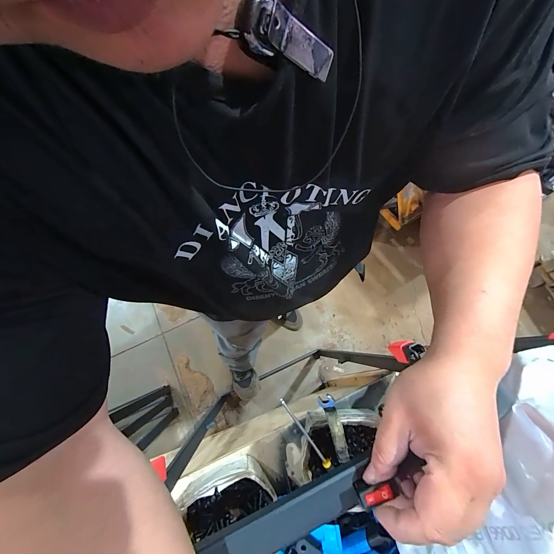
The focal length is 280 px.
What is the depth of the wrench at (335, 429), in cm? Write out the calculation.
Edges: (324, 396), (347, 462)
Physical size parallel to the image plane ≈ 11.9 cm
Size in the image = √((347 − 324)² + (462 − 396)²) = 70 px
Distance from the camera = focal length × physical size / size in the image = 280 × 11.9 / 70 = 47.6 cm
